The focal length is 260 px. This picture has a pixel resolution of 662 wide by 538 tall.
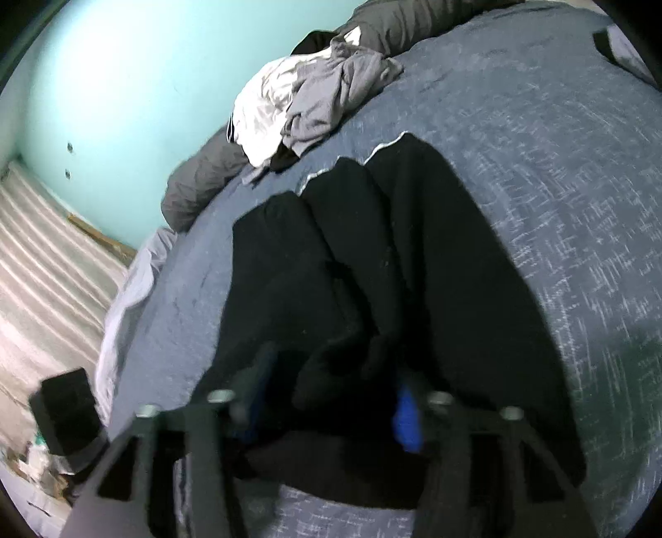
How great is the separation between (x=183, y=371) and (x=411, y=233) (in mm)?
405

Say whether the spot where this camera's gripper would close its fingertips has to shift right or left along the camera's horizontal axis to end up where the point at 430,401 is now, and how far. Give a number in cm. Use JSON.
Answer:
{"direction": "right", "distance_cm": 3.0}

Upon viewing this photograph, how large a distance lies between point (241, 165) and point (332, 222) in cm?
82.5

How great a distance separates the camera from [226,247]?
484 millimetres

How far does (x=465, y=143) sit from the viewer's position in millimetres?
189

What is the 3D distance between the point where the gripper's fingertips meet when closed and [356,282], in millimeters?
47

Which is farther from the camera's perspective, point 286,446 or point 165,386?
point 165,386

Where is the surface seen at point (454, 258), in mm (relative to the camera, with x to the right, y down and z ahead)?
(70, -15, 132)

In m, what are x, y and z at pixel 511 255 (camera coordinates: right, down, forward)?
(0.107, -0.018, 0.124)

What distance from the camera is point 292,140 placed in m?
0.497

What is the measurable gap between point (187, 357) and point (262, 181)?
43.5 cm

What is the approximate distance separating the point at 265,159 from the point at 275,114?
174 millimetres

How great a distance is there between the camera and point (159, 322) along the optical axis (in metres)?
0.630

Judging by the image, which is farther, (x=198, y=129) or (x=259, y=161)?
(x=198, y=129)

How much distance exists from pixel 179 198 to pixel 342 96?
88.2 cm

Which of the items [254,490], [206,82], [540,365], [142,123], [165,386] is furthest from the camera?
[142,123]

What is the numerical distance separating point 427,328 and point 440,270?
3.4 cm

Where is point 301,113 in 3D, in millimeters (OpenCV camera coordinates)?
(-65, -364, 451)

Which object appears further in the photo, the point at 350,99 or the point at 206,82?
the point at 206,82

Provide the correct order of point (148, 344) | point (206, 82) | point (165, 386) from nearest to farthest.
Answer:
point (165, 386) → point (148, 344) → point (206, 82)

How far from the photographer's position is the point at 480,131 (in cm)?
18.0

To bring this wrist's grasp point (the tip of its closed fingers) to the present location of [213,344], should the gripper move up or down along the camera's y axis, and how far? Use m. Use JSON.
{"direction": "down", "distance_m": 0.045}

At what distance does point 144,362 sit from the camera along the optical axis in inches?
22.95

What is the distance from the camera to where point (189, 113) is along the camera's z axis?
0.896 metres

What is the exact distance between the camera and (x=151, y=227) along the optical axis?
147.8cm

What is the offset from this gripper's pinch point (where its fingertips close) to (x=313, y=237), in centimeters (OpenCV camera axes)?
(-1.6, -7.3, 6.7)

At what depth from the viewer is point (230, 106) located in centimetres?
89.2
